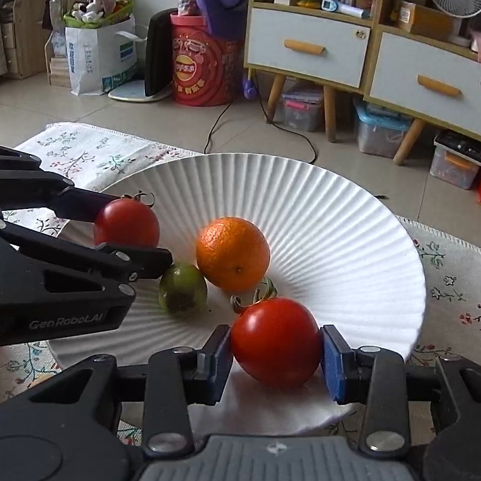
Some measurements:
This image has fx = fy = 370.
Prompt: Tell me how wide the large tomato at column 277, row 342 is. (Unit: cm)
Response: About 3.4 centimeters across.

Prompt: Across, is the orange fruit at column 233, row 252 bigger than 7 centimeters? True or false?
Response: false

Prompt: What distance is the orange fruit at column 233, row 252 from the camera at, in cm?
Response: 20.0 centimeters from the camera.

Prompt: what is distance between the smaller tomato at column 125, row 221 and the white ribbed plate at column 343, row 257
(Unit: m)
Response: 0.129 meters or so.

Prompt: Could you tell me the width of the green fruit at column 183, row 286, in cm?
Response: Just about 2.6 centimeters.

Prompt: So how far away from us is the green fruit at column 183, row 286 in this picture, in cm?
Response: 18.9 centimeters or so.

